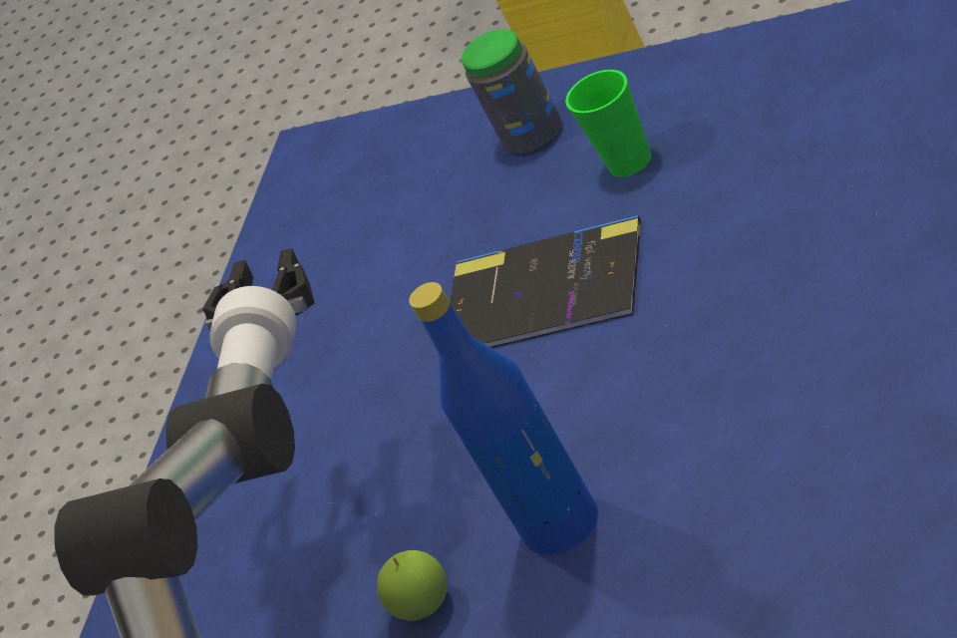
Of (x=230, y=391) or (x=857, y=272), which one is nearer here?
(x=230, y=391)

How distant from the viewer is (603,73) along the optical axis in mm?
2262

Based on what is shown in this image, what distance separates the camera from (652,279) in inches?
84.31

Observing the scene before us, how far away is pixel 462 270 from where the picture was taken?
2270 millimetres

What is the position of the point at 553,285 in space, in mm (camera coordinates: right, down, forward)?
(78, -35, 2186)

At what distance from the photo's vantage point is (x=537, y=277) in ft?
7.240

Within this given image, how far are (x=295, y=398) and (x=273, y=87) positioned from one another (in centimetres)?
239.5

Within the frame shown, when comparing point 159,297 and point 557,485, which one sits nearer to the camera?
point 557,485

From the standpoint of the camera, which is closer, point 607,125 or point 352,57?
point 607,125

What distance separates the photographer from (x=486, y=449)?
6.008ft

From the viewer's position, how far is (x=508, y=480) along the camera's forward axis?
1.856 metres

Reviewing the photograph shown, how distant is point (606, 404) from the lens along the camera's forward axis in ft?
6.676

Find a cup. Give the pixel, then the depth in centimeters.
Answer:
[610,121], 222.7 centimeters

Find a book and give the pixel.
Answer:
(549, 284)

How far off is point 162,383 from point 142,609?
2.297 m

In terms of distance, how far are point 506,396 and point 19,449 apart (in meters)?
2.347

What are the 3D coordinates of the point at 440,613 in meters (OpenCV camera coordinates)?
(-0.035, 0.270, 1.924)

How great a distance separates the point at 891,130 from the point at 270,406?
73.9 centimetres

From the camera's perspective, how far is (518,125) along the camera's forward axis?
92.89 inches
